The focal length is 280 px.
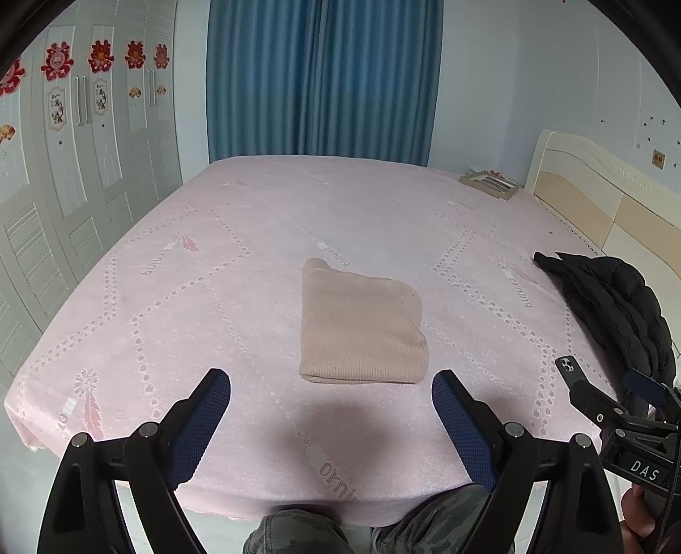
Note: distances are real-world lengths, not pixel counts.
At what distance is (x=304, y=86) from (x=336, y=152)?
0.628 metres

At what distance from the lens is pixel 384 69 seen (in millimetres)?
1707

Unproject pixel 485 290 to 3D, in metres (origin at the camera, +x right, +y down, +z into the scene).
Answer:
(0.368, 0.029, 0.632)

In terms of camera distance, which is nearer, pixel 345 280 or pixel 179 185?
pixel 345 280

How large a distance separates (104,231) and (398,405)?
1.850 meters

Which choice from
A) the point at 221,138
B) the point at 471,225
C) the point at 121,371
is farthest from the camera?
the point at 221,138

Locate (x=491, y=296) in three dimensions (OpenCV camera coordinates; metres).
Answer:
(0.377, 0.042, 0.614)

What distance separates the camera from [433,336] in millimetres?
491

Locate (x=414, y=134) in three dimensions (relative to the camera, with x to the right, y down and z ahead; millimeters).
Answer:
(615, -1194, 2019)

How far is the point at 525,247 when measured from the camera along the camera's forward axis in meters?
0.881

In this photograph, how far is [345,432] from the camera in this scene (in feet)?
1.071

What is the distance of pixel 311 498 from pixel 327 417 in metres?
0.119

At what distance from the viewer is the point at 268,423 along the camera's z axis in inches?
12.99

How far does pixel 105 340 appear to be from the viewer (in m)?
0.397

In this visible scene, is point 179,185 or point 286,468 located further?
point 179,185

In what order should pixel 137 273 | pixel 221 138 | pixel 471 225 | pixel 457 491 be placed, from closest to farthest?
1. pixel 457 491
2. pixel 137 273
3. pixel 471 225
4. pixel 221 138

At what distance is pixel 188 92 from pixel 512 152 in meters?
2.862

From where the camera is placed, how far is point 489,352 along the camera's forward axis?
0.468m

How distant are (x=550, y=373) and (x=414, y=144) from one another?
2112 mm

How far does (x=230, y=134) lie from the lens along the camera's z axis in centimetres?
196.3

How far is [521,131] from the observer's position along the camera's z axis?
5.698ft

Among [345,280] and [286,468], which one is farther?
[345,280]

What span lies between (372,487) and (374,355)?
0.632 ft
